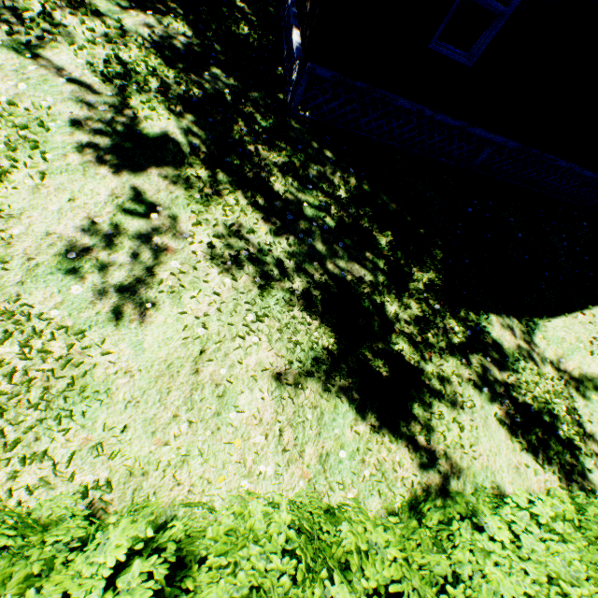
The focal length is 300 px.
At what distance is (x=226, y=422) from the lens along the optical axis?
3.33m

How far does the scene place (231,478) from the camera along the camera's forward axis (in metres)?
3.11

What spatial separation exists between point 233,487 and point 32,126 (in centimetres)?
541

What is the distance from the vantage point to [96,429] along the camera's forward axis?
9.57ft

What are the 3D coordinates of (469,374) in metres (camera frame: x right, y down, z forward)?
(2.76, 1.22, 4.83)

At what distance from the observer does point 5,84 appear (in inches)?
170

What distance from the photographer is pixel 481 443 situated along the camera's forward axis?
14.3 ft

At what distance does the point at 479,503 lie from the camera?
2314 millimetres

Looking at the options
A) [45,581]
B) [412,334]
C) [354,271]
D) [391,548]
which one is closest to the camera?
[45,581]

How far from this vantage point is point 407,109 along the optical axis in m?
6.50

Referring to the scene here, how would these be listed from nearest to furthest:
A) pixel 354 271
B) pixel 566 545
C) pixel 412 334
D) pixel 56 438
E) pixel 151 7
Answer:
pixel 566 545, pixel 56 438, pixel 412 334, pixel 354 271, pixel 151 7

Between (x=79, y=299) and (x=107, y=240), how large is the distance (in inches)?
33.8

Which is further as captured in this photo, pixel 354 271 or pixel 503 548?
pixel 354 271

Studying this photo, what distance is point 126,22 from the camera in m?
5.92

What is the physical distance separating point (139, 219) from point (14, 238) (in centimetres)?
133

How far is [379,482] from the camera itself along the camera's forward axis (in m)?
3.61

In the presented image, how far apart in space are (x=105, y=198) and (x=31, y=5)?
4420 millimetres

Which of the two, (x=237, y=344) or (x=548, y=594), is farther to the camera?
(x=237, y=344)

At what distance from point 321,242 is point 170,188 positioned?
249cm

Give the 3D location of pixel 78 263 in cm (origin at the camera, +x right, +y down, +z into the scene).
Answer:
(-263, -43, 355)

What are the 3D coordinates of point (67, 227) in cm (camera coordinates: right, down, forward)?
(-286, -89, 370)

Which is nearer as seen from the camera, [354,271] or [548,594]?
[548,594]

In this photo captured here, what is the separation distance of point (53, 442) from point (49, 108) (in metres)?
4.62
